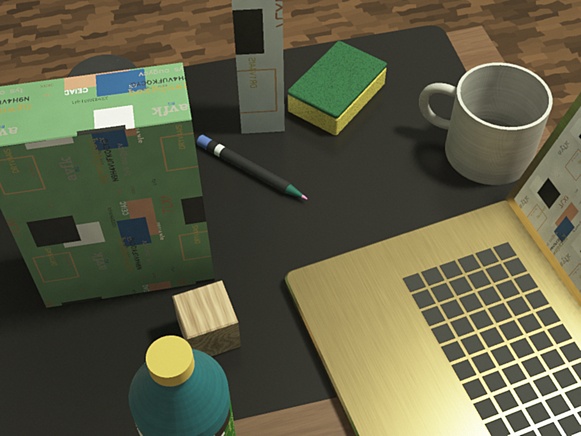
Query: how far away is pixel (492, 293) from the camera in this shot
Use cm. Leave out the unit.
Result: 76
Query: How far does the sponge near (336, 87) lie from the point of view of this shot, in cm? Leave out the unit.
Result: 89
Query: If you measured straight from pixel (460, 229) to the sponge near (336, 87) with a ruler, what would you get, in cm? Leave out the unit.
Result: 21
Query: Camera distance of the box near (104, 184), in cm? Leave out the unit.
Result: 65
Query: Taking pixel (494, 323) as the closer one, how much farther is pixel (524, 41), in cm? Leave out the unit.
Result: 140
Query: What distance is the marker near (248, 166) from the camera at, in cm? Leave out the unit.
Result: 85
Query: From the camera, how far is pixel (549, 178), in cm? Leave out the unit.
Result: 77
